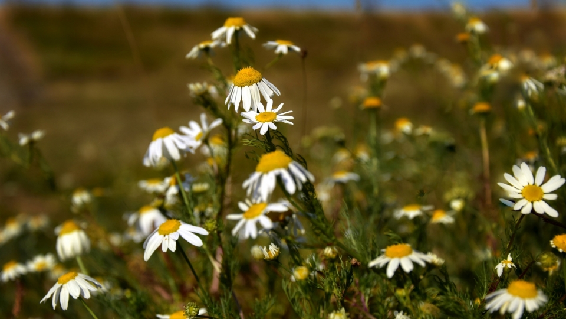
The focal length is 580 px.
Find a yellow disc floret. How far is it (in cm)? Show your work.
Pixel: (273, 162)
Opposite edges: (255, 167), (290, 157)
Apparent size = √((290 - 255)² + (167 - 157)²) = 36 px
Real size ≈ 1.3 cm
Distance = focal length · real size / apparent size = 580 · 1.3 / 36 = 20.9 cm
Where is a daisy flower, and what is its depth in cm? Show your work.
Pixel: (272, 172)
Opposite edges: (242, 184), (305, 168)
Apparent size = √((305 - 242)² + (184 - 168)²) = 65 px
Real size ≈ 2.3 cm
Distance = focal length · real size / apparent size = 580 · 2.3 / 65 = 20.5 cm
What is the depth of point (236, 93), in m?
0.236
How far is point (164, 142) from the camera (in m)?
0.278
